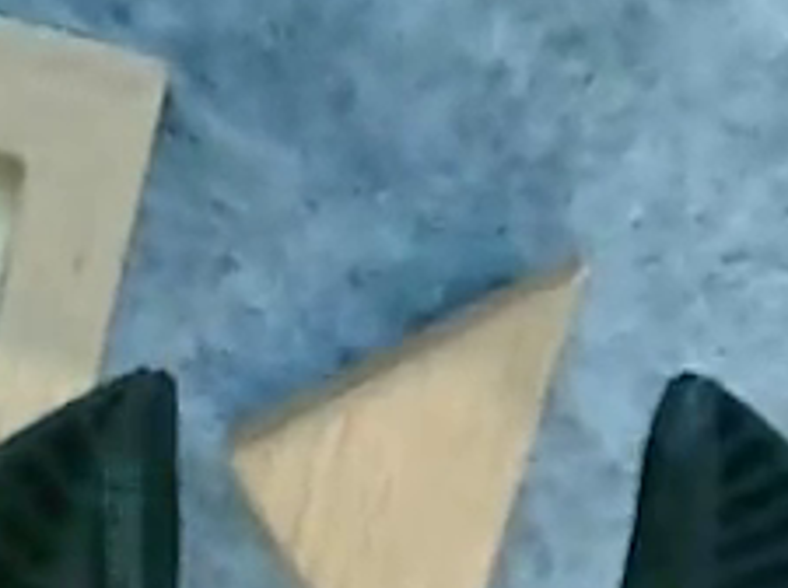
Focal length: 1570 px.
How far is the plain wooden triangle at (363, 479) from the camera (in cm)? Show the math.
Physical size ≈ 2.4 cm
Endpoints: (237, 440), (504, 524)
Size in pixels = √((504 - 237)² + (524 - 440)²) = 280 px
Distance from the camera = focal length × physical size / size in pixels = 1570 × 2.4 / 280 = 13.5 cm
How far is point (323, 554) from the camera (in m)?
0.13
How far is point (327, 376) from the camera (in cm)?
13.9
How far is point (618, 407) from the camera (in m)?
0.14
